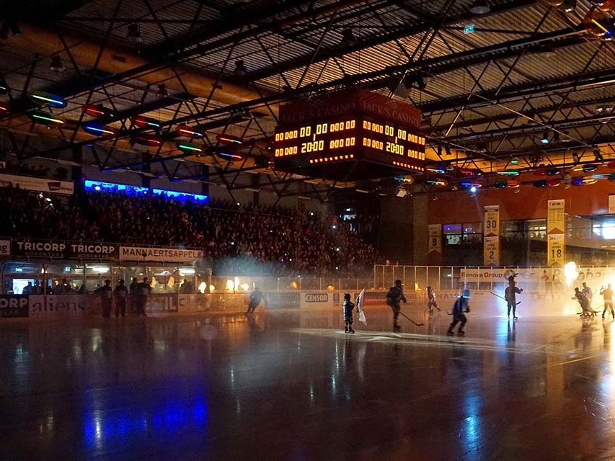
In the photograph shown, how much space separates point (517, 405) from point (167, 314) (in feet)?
75.6

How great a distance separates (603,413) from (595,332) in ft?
44.6

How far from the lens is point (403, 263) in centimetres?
5006

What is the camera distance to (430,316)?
99.8 ft

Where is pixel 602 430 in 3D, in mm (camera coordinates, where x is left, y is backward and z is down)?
(-3806, -8014, 2582)

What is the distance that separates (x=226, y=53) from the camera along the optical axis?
2027 centimetres

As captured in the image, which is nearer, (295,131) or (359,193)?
(295,131)

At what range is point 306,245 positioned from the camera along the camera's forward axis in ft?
141

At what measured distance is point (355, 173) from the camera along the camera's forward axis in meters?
17.8

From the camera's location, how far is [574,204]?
43682 mm

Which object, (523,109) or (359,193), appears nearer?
(523,109)

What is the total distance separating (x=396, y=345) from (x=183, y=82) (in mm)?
11328

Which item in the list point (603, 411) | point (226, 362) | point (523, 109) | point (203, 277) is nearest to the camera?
point (603, 411)

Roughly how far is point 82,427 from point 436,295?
34767mm

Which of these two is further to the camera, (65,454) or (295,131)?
(295,131)

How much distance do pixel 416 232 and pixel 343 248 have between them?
740cm

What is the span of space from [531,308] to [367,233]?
17884 millimetres

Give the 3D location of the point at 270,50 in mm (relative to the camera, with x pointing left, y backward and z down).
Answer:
(1181, -20042, -5779)

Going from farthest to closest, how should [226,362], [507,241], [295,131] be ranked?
1. [507,241]
2. [295,131]
3. [226,362]

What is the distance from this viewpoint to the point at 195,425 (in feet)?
26.5

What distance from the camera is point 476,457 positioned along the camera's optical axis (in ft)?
22.4

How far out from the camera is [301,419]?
8.46 metres

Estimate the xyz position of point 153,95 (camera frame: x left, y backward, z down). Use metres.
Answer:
(6.41, -26.10, -5.65)
